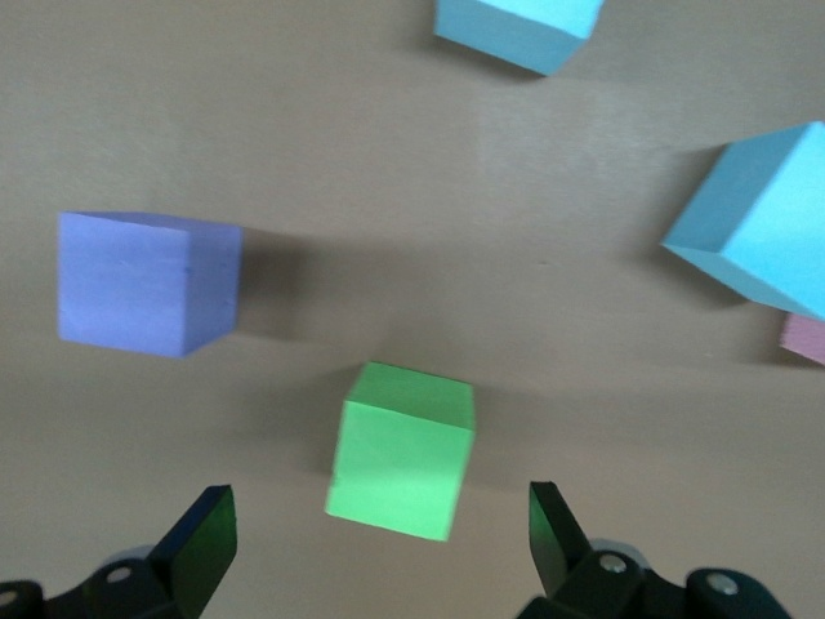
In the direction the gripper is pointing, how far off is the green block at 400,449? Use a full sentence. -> In the pointing direction, the distance still to close between the jaws and the green block at 400,449 is 0.053 meters.
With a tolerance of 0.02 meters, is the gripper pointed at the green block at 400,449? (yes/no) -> yes
